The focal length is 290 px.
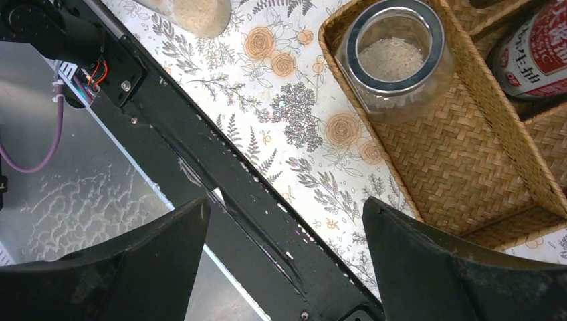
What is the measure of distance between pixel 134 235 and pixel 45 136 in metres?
0.527

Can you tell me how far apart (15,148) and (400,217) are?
0.650 metres

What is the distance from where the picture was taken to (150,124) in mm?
405

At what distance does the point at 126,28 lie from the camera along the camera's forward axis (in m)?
0.413

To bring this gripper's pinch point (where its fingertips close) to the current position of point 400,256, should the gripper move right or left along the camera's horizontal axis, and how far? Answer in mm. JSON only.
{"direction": "right", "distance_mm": 40}

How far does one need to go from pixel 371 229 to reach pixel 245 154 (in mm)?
256

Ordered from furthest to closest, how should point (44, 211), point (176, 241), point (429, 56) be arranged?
point (44, 211) → point (429, 56) → point (176, 241)

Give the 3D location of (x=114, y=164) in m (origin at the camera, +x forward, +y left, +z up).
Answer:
(0.433, 0.259, -0.001)

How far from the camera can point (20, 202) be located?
508 mm

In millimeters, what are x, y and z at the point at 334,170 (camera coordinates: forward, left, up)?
(334, -56, -8)

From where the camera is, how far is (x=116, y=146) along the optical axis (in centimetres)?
42.9

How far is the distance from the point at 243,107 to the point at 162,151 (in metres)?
0.136

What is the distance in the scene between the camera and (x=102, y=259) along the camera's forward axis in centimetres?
6.7

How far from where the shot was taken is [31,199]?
49.8 centimetres

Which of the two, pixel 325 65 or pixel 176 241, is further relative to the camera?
pixel 325 65

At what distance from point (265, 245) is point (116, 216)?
0.803 feet

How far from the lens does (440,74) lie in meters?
0.234

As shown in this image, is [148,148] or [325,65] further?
[148,148]

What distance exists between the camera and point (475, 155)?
28.9cm

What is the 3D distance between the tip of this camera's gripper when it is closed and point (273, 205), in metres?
0.214

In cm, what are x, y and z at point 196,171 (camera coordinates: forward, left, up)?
(39.0, 12.2, -1.0)

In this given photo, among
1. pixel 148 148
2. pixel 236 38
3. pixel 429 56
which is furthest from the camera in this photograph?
pixel 148 148

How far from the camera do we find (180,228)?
108mm

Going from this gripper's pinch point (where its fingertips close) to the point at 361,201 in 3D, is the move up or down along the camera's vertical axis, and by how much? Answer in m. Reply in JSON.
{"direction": "down", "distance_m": 0.024}

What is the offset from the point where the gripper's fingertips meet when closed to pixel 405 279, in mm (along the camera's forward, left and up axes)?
(-55, -40, -20)

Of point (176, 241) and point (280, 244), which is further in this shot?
point (280, 244)

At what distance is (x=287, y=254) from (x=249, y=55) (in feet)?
0.823
